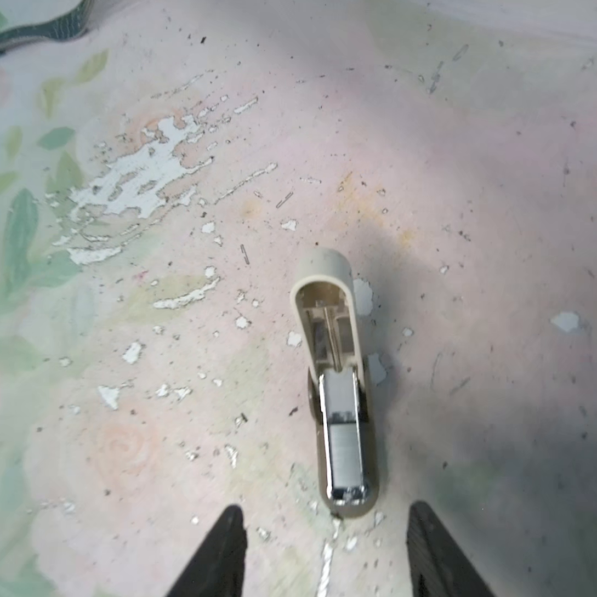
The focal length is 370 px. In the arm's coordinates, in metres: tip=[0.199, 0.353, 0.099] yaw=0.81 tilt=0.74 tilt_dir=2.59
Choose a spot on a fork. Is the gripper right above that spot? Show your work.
Fork: pixel (66, 28)
Going straight down, the gripper lands at: (348, 478)
Offset right in the image ≈ -0.195 m
Offset up in the image ≈ 0.276 m
Image right, in the arm's axes = (cos(yaw), sin(yaw)) = (cos(0.81), sin(0.81)) = (0.689, 0.724)
Image up, in the arm's axes = (-sin(yaw), cos(yaw)) = (-0.724, 0.689)
Move = offset right × image right + offset up × image up = -0.195 × (0.689, 0.724) + 0.276 × (-0.724, 0.689) = (-0.334, 0.049) m
Target = tip + move = (0.199, 0.353) + (-0.334, 0.049) = (-0.135, 0.402) m
Distance to move = √((-0.334)² + 0.049²) = 0.338 m
Lined up (within 0.02 m)? 0.338 ≥ 0.02, so no
